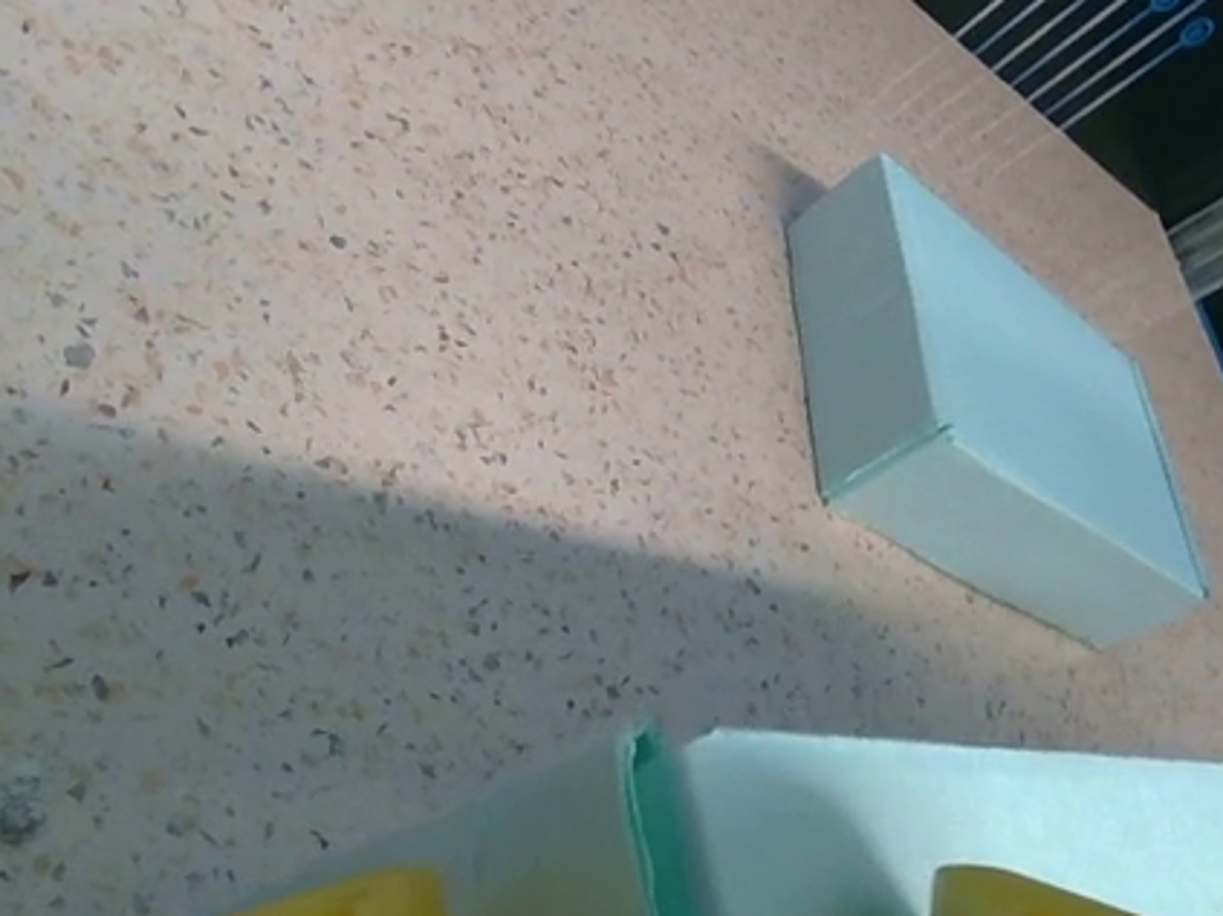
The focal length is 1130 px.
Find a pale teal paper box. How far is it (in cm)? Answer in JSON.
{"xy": [984, 426], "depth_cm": 30.3}
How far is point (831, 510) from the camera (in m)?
0.310
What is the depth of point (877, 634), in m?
0.301
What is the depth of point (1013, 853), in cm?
11.2
